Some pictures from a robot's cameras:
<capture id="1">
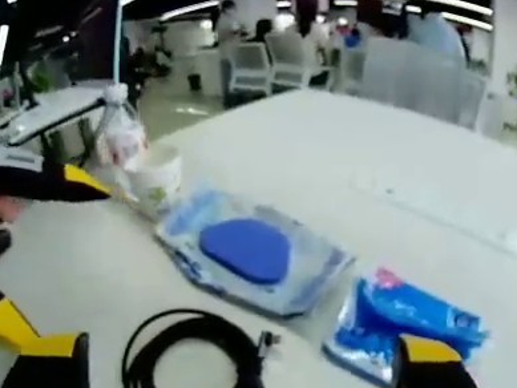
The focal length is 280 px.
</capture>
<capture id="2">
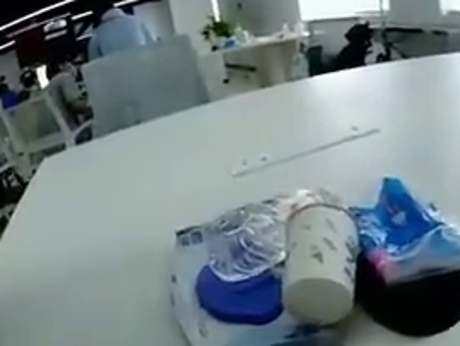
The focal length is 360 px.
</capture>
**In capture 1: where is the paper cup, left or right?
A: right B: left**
B

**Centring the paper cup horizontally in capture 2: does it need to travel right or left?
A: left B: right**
A

